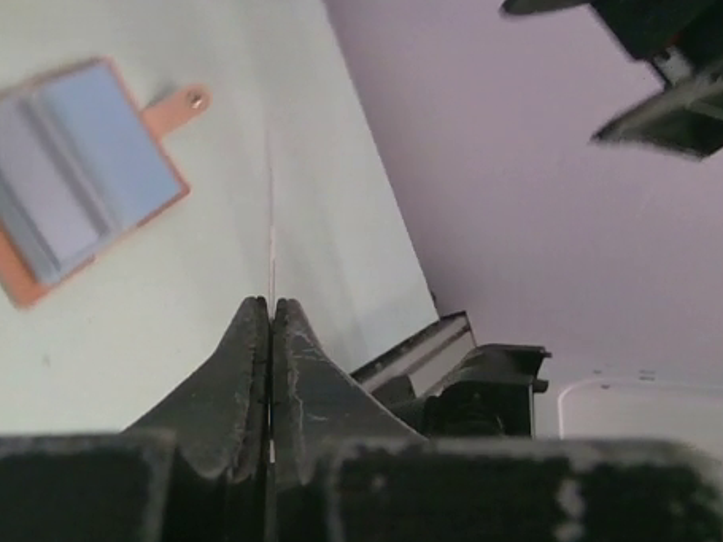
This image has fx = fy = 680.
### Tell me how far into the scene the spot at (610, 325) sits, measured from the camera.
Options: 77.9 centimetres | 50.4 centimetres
77.9 centimetres

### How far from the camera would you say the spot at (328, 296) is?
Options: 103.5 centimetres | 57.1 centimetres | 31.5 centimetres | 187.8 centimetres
57.1 centimetres

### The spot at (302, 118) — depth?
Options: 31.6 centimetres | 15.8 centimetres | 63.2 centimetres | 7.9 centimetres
63.2 centimetres

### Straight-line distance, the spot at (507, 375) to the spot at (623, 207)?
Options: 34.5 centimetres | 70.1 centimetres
34.5 centimetres

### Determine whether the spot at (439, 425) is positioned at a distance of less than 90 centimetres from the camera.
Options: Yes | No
Yes

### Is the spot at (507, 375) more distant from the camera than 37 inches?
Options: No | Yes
No

